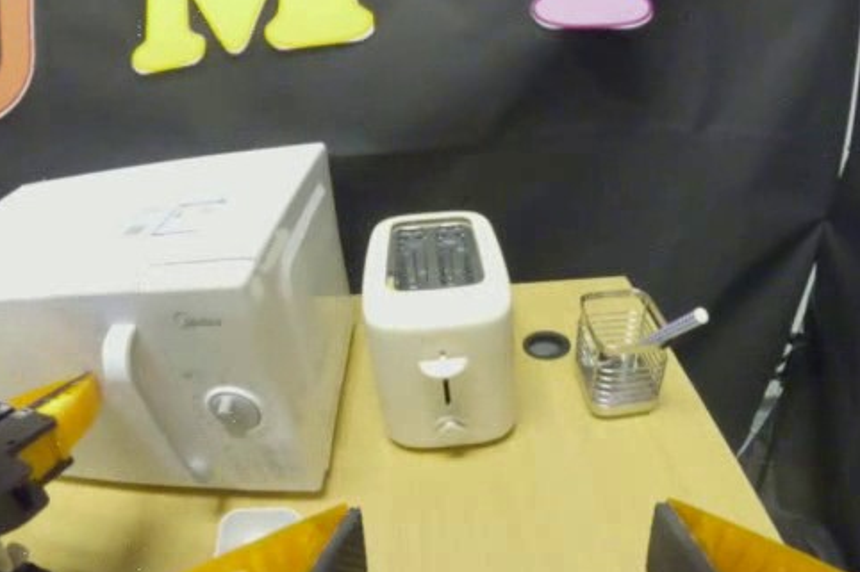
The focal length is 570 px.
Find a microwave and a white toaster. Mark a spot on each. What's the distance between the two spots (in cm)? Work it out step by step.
Microwave: pixel (157, 318), depth ≈ 32.9 cm
White toaster: pixel (439, 326), depth ≈ 44.0 cm
Difference in the image plane ≈ 17.9 cm
Depth difference = 44.0 − 32.9 = 11.1 cm
Distance = √(difference in the image plane² + depth difference²) = √(17.9² + 11.1²) = 21.1 cm
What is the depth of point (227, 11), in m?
0.659
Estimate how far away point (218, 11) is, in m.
0.657
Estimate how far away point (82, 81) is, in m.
0.650
